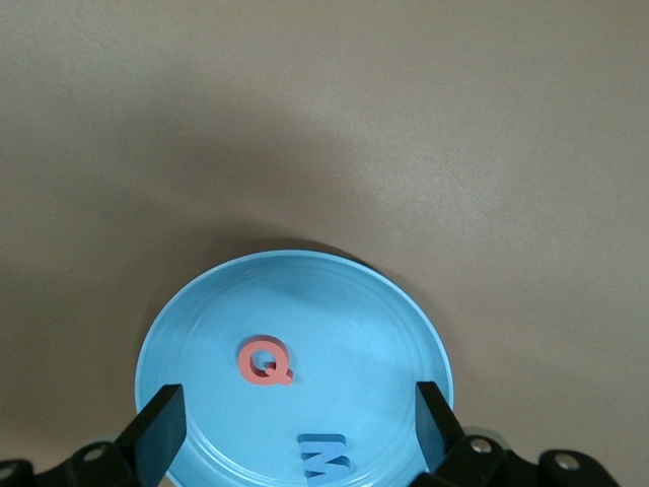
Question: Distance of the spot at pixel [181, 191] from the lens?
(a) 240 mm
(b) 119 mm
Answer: (a) 240 mm

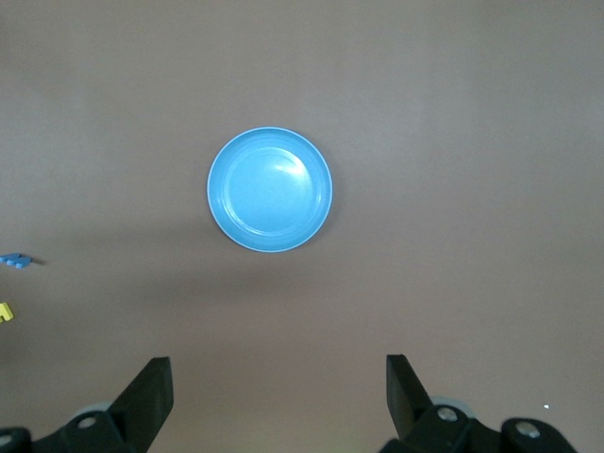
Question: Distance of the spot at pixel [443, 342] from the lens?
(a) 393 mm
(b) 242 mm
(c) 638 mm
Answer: (c) 638 mm

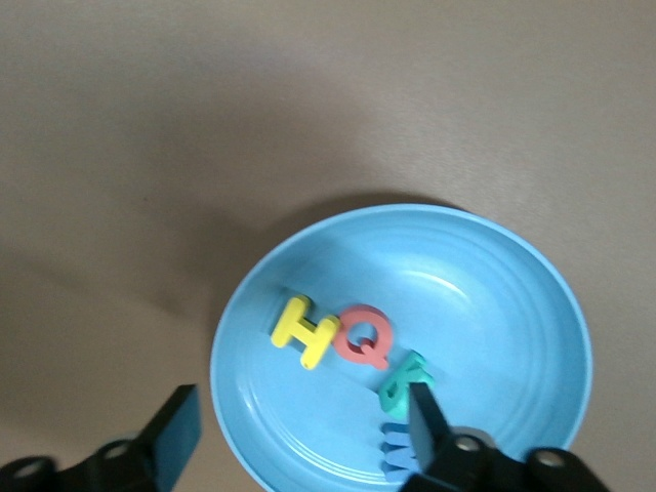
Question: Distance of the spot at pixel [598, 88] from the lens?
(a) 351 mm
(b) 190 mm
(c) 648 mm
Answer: (b) 190 mm

